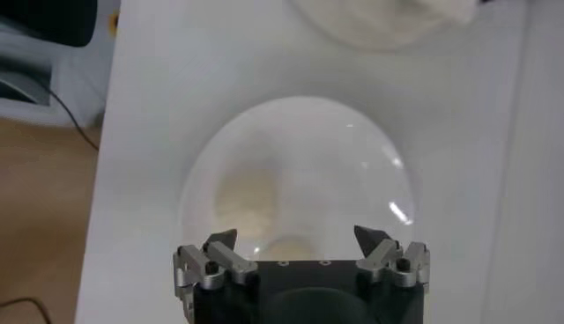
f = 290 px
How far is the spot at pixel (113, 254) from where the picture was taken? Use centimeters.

34.5

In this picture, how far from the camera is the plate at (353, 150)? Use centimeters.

39.8

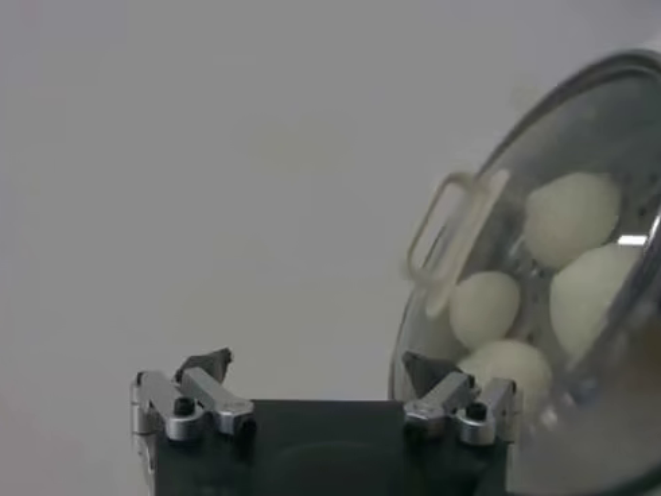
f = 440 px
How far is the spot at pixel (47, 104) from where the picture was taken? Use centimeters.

60.2

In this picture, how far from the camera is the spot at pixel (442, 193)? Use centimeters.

67.5

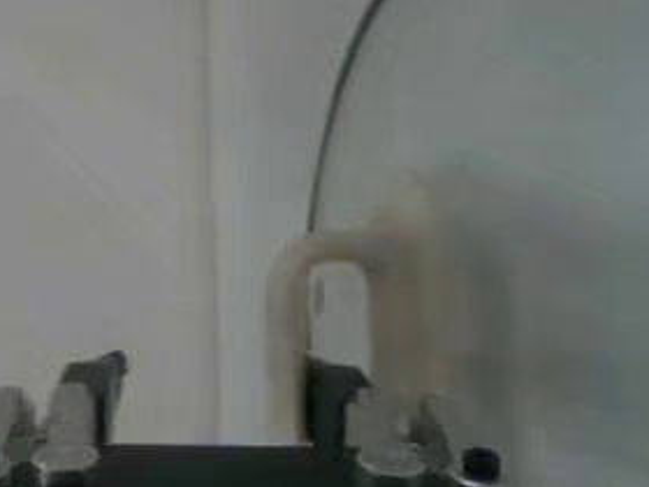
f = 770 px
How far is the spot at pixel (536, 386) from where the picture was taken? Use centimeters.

23.4

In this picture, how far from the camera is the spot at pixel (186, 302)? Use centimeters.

55.9

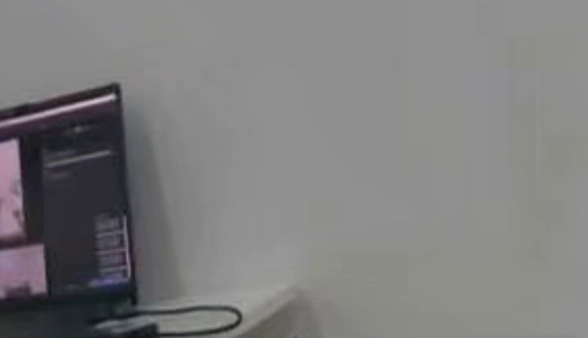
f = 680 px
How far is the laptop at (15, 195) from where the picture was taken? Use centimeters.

91.1

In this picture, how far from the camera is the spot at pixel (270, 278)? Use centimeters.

79.3

